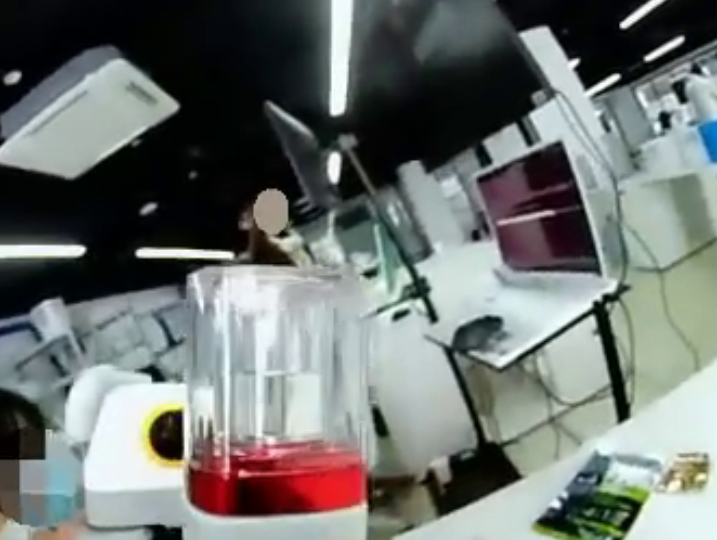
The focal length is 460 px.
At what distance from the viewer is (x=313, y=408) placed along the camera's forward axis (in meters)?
0.079

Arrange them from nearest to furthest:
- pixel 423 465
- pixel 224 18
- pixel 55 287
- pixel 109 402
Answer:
pixel 109 402 < pixel 423 465 < pixel 224 18 < pixel 55 287

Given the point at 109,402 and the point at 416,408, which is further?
the point at 416,408

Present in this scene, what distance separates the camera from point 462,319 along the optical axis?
88.1 centimetres

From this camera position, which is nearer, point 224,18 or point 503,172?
point 503,172

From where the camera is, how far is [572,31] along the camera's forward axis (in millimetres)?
4664

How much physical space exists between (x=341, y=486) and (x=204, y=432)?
28mm

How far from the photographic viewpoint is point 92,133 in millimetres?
2360

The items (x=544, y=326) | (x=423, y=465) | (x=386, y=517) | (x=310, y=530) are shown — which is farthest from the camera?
(x=423, y=465)

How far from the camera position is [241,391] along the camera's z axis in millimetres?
77

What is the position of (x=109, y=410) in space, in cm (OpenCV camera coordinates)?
(-10.2, 5.6, 16.3)

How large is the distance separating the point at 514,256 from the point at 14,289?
5.424m

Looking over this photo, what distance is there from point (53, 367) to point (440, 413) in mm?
4574

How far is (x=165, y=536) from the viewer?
15.6 cm

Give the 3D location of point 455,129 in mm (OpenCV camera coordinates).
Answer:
(183, -259, 801)

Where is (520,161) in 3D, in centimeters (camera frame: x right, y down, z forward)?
(29.6, -20.1, 78.0)

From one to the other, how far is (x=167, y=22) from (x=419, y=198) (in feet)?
11.539

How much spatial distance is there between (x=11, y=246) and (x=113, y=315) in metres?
1.990

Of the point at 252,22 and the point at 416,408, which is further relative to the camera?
the point at 252,22

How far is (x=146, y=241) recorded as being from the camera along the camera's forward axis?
5.114 m

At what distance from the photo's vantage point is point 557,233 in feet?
2.439

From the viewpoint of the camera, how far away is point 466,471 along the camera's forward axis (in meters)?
1.683

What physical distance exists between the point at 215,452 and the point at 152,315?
5.973 meters
